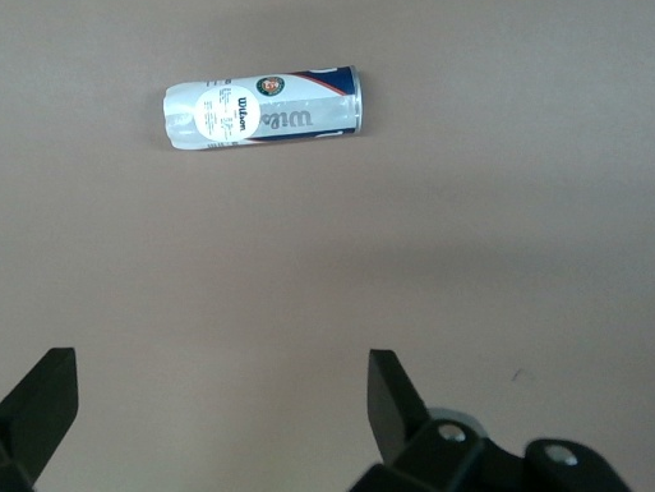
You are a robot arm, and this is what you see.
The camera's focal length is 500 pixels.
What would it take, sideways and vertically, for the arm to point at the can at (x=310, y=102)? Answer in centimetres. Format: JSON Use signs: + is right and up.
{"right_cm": 6.9, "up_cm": 12.3}
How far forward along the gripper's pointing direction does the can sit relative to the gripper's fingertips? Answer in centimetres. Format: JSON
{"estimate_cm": 36.9}
